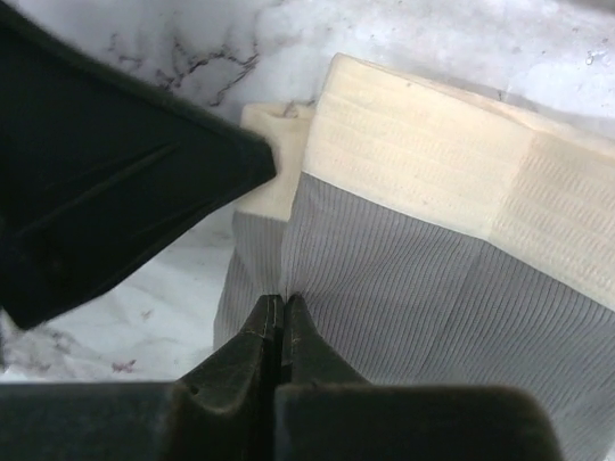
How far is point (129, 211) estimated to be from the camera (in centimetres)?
11.9

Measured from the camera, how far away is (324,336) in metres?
0.157

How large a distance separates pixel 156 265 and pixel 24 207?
87mm

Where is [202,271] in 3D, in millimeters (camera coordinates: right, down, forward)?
(-43, 17, 180)

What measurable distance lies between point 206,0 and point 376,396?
15.0 centimetres

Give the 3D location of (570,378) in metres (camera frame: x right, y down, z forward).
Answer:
(0.084, 0.047, 0.140)

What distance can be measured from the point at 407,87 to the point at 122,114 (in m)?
0.081

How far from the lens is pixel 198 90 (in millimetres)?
158

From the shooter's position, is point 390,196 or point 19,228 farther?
point 390,196

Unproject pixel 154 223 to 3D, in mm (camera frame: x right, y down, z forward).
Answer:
(-43, -2, 124)

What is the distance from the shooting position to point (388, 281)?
14.6cm

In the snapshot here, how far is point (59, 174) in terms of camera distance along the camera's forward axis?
4.15 inches

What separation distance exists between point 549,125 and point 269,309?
3.87 inches

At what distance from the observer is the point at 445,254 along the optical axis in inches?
5.56

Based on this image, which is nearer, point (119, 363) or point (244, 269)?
point (244, 269)

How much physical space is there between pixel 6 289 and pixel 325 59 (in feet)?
0.362

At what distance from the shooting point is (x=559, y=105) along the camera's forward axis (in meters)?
0.134

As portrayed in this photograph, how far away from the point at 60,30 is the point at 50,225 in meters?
0.097

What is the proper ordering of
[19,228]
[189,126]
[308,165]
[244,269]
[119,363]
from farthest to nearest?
[119,363], [244,269], [308,165], [189,126], [19,228]

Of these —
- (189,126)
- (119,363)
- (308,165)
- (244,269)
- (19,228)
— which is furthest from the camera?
(119,363)

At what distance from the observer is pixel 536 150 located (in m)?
0.130

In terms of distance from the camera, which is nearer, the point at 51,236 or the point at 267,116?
the point at 51,236

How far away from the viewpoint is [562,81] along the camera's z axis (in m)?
0.132
